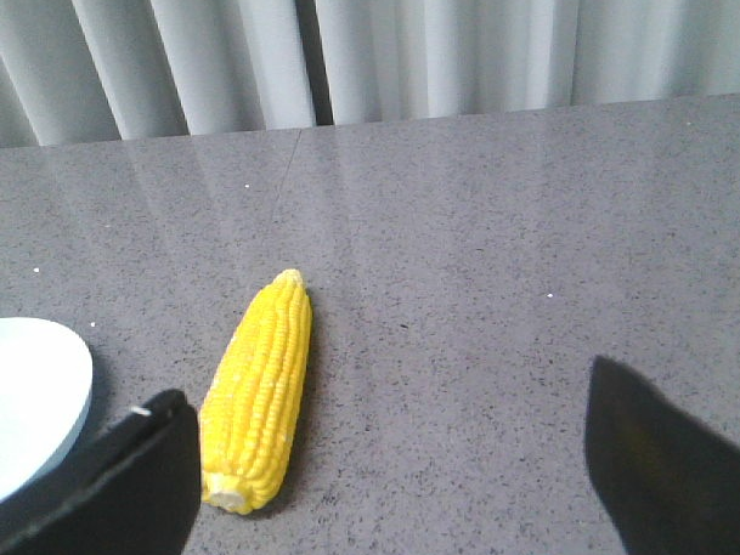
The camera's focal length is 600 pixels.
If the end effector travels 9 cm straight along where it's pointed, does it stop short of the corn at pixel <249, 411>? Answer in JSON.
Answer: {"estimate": true}
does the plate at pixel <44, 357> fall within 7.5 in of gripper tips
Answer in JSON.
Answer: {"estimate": false}
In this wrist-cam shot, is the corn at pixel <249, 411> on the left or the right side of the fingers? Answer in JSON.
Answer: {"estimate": "left"}
